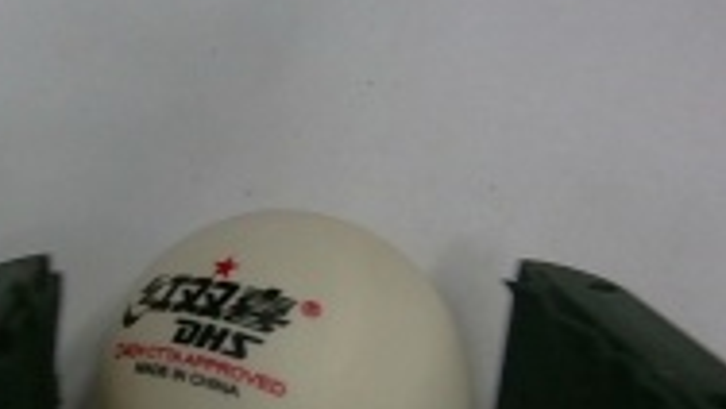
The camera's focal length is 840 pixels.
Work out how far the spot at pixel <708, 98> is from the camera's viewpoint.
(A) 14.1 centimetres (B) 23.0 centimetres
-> A
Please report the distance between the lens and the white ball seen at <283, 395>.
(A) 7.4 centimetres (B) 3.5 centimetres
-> A
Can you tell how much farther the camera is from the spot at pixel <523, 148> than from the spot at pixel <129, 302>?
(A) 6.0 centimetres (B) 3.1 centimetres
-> A
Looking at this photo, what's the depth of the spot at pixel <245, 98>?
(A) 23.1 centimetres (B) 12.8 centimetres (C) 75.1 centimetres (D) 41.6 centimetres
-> B
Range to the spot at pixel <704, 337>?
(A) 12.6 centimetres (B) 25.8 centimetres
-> A
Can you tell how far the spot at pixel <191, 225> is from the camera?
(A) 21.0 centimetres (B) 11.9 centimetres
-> B
